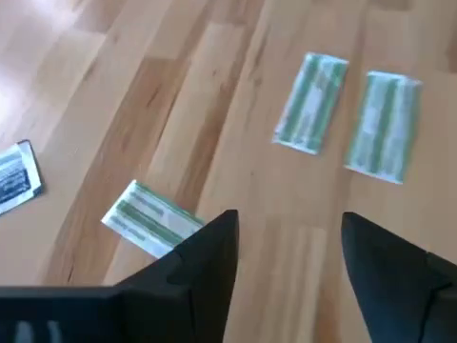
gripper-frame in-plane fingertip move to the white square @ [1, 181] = left: 0.206 metres and down: 0.026 metres
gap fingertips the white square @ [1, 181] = 0.236 metres
